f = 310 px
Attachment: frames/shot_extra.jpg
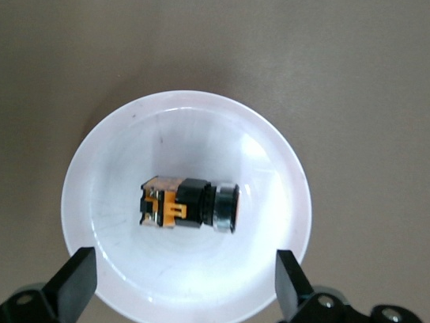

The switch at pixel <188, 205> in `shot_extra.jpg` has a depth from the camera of 20 centimetres.
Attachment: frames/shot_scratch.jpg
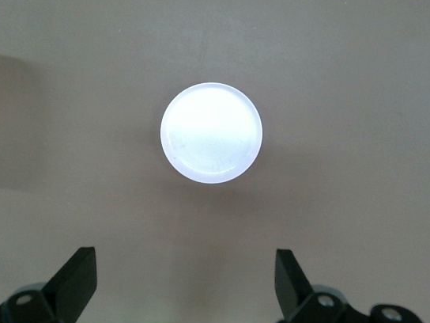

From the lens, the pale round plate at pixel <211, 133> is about 57 centimetres away.
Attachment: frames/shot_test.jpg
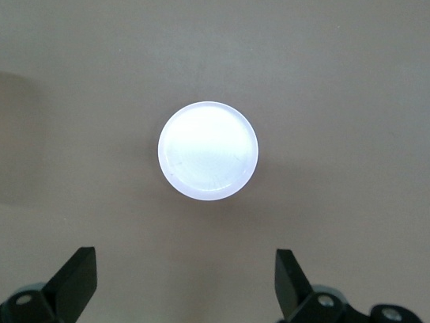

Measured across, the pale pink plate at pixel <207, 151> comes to 19 centimetres.
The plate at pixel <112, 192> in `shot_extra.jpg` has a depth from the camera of 24 centimetres.
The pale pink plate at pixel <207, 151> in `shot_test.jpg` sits 58 centimetres from the camera.
